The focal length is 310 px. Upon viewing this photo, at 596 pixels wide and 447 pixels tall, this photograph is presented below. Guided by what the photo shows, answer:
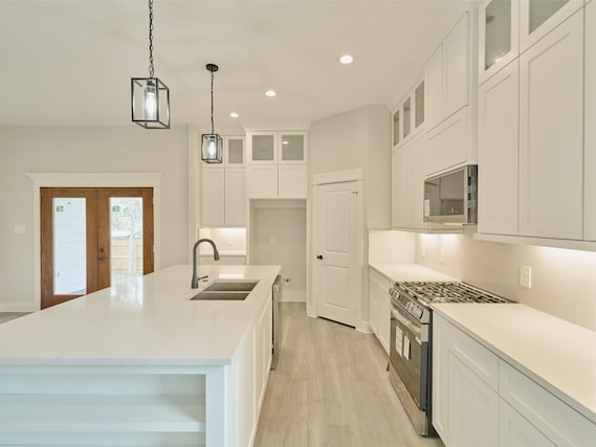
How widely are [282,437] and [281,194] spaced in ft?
11.2

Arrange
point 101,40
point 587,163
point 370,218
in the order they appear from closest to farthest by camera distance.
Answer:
point 587,163, point 101,40, point 370,218

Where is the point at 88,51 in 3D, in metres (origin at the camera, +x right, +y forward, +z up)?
(-1.94, 2.88, 1.60)

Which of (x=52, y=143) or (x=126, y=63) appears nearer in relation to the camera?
(x=126, y=63)

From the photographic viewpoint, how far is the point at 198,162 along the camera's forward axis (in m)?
5.14

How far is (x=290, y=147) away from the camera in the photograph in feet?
16.1

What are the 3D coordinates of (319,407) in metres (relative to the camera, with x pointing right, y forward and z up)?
(0.17, 2.41, -1.45)

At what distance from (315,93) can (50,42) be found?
102 inches

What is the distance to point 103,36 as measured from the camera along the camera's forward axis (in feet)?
8.61

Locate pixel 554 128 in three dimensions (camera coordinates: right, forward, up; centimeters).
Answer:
(114, 134, 42)

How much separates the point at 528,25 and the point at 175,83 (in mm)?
3279

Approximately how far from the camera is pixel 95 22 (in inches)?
96.1

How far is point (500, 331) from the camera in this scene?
1.51 metres

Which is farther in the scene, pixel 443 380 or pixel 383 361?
pixel 383 361

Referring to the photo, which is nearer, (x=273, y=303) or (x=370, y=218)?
(x=273, y=303)

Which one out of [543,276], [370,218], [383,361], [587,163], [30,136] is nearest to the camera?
[587,163]

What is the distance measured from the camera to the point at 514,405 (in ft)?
4.08

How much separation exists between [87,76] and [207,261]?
2867 mm

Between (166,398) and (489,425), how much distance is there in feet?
4.83

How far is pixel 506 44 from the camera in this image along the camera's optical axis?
1728mm

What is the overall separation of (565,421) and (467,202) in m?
1.32

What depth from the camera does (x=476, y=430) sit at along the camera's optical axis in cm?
150

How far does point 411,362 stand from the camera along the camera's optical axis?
7.30ft
